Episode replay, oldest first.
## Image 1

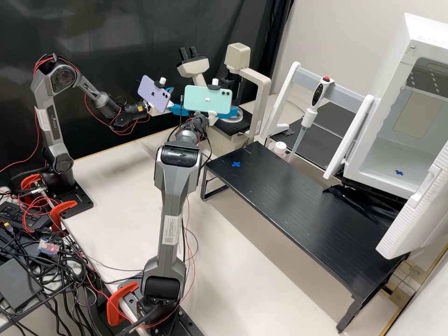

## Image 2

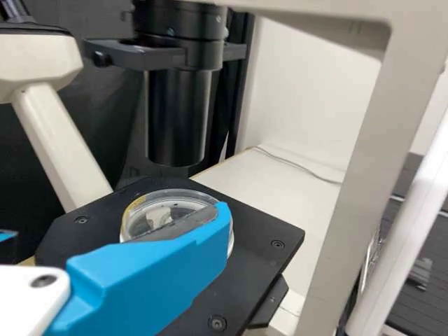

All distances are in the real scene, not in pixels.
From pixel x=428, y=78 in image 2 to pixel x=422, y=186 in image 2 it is 4 in.
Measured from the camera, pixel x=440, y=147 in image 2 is 8 in away.
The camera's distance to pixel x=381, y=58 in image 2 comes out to 6 in.
